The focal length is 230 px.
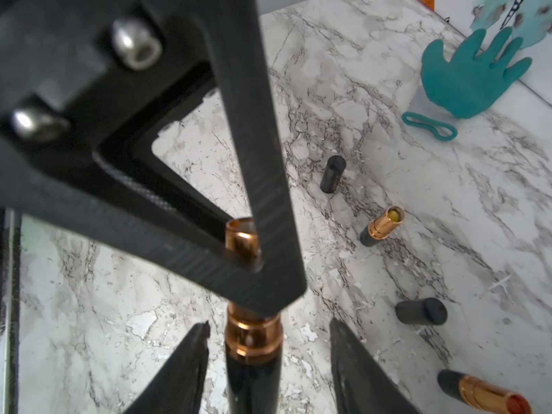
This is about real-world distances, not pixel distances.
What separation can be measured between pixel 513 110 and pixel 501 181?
12.3 centimetres

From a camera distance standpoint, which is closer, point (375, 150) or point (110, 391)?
point (110, 391)

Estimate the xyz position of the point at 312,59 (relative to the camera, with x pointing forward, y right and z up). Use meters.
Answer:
(0.382, 0.058, 0.224)

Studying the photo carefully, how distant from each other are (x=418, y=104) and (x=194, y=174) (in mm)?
321

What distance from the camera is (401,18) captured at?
0.43m

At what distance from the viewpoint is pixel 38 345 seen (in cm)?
21.8

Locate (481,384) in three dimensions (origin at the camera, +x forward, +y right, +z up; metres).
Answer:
(0.178, 0.148, -0.120)

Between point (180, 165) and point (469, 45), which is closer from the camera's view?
point (180, 165)

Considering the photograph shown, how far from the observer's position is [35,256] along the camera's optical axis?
0.827 feet

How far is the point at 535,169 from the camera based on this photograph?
0.30 m

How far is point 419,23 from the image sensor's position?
16.61 inches

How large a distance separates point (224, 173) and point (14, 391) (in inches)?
11.28

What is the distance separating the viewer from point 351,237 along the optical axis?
266mm

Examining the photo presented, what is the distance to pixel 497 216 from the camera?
0.28m

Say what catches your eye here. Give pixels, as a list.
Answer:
- lipstick (253,340)

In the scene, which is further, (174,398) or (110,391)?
(110,391)

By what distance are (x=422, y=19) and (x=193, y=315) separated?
1.882 feet

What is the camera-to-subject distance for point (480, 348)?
0.744 feet
